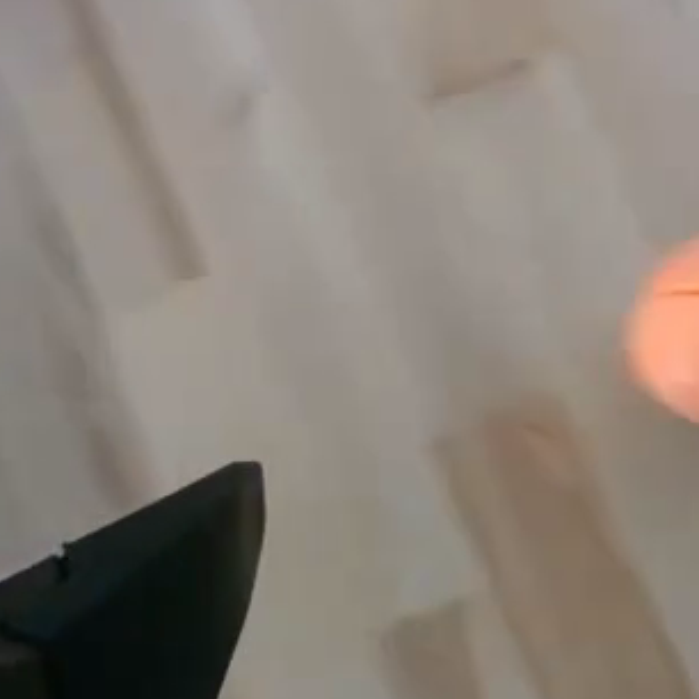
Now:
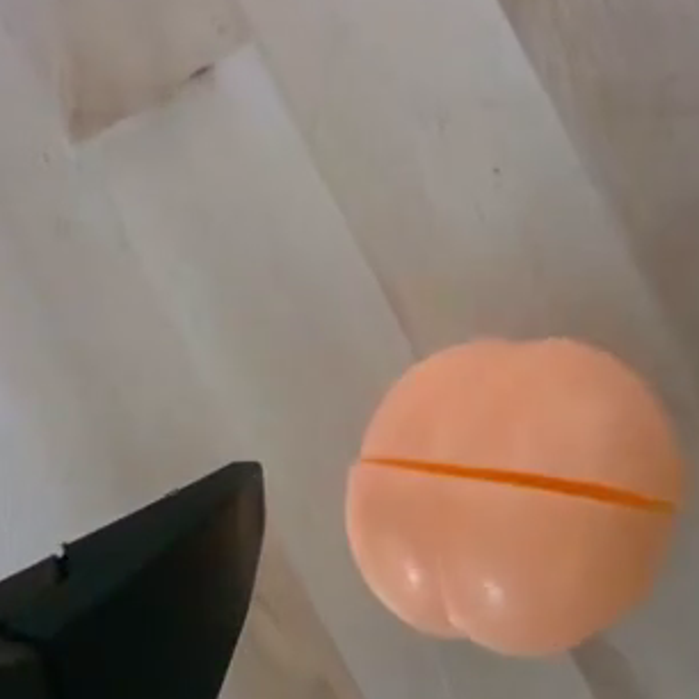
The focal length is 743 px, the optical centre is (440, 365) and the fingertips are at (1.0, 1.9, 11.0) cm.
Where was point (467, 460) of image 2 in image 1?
out of view
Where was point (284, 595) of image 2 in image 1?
[557, 423]
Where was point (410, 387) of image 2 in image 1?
[677, 261]
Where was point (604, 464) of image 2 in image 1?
out of view
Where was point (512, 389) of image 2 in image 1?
out of view
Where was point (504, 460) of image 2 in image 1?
out of view
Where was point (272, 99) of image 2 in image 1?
[568, 85]
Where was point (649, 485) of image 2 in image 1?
out of view
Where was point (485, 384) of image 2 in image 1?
out of view
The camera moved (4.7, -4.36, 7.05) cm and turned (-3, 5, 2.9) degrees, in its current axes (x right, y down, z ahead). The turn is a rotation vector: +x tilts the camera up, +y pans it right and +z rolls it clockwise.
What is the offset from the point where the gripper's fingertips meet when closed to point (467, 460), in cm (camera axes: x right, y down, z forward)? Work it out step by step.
In image 1: out of view, so can't triangulate
Estimated depth ≈ 10.7 cm
Right of the camera = (x − centre x) × depth / focal length = (467 − 440) × 10.7 / 743 = 0.4 cm
Down from the camera = (y − centre y) × depth / focal length = (460 − 365) × 10.7 / 743 = 1.4 cm
From the fingertips = (right, down, depth) − fingertips = (0.4, 1.4, 10.7) − (1.0, 1.9, 11.0) = (-0.6, -0.5, -0.3) cm
If I closed now, would that point be between the fingertips? yes
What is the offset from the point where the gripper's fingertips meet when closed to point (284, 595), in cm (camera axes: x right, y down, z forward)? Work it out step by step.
In image 1: (557, 423)
Lens distortion: small
With the camera's turn undone = (557, 423) rotated by (3, -5, -2.9) degrees = (493, 379)
Disparity in y = 379 − 595 = -216 px
Pixels from centre = 379 − 365 = 14 px
Depth = (focal length × move down − pixels from centre × move ahead) / disparity = (743 × (-4.36) − 14 × 7.05) / (-216) = (-3239.48 − 98.7) / (-216) = -3338.18 / (-216) = 15.5 cm
Right of the camera = (x − centre x) × depth / focal length = (284 − 440) × 15.5 / 743 = -3.3 cm
Down from the camera = (y − centre y) × depth / focal length = (595 − 365) × 15.5 / 743 = 4.8 cm
From the fingertips = (right, down, depth) − fingertips = (-3.3, 4.8, 15.5) − (1.0, 1.9, 11.0) = (-4.3, 2.9, 4.5) cm
If I closed now, would that point be between the fingertips? no
